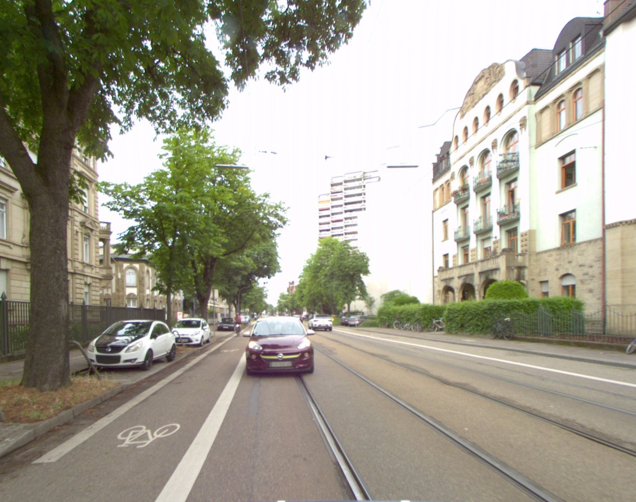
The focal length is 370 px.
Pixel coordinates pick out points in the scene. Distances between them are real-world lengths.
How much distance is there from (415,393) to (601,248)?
19.4 metres

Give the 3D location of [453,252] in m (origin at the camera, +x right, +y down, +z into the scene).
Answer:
(12.36, 0.45, 35.90)

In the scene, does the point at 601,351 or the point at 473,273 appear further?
the point at 473,273

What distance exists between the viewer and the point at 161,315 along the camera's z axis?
27.2 m

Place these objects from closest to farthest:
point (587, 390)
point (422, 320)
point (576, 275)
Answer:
point (587, 390)
point (576, 275)
point (422, 320)

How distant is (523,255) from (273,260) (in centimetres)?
3169

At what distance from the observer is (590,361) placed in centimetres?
1172

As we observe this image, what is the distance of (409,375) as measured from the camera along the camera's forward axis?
30.6ft

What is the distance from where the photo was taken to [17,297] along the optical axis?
19.0 meters

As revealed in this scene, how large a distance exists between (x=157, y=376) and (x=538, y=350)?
14.0 metres

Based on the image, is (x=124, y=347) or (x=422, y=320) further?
(x=422, y=320)

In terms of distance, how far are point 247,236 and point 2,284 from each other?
13.6 metres

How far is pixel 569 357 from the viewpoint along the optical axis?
12.8 meters

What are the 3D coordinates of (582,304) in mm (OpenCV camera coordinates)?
(13498, 2930, 20194)

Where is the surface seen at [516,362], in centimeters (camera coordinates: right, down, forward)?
(637, 365, 1208)

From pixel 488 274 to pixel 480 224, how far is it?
20.2 feet

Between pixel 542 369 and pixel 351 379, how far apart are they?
5.92 metres

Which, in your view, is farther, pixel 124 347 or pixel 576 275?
pixel 576 275

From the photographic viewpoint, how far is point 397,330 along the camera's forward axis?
1250 inches

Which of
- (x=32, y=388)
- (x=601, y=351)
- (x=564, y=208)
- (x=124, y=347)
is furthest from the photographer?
(x=564, y=208)

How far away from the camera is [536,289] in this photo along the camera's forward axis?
2558cm

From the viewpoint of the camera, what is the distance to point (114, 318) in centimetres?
1865

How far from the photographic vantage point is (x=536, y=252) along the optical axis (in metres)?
26.0
